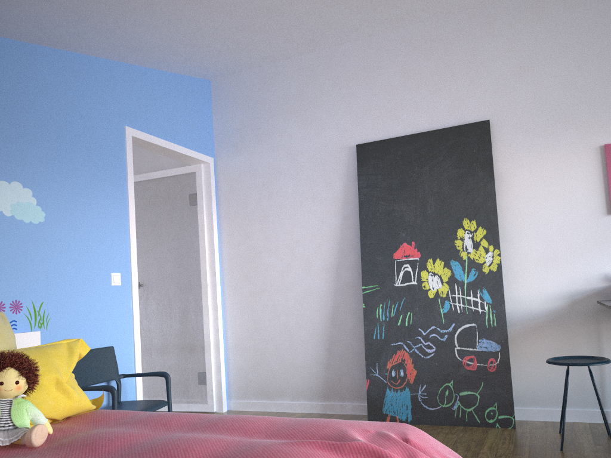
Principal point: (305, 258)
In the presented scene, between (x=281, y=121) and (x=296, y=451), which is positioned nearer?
(x=296, y=451)

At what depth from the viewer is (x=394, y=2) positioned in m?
3.29

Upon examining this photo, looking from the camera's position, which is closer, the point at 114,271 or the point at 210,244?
the point at 114,271

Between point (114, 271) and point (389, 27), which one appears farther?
point (389, 27)

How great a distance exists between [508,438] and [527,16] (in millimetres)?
2726

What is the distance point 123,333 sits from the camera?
3.40 m

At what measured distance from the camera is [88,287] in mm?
3171

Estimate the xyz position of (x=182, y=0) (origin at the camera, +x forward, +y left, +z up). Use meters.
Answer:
(2.70, 0.63, 1.32)

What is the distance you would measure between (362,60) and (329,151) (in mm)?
723

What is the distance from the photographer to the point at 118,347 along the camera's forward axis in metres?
3.35

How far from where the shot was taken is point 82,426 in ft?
6.54

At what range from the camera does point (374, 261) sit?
3.79 metres

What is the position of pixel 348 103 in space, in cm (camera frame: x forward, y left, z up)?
(405, -33, 119)

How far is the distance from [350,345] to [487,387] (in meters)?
1.04

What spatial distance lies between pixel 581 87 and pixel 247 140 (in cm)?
249

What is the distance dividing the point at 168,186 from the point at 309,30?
1822 mm

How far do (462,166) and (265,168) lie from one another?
158 cm

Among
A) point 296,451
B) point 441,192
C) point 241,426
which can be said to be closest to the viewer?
point 296,451

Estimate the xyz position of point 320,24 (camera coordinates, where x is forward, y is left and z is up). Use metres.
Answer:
(3.49, -0.10, 1.54)

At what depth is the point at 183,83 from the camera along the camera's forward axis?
4232 mm

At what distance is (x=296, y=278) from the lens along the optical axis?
418cm

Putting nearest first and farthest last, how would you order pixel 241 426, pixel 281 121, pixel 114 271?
pixel 241 426
pixel 114 271
pixel 281 121

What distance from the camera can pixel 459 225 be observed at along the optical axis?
357 centimetres
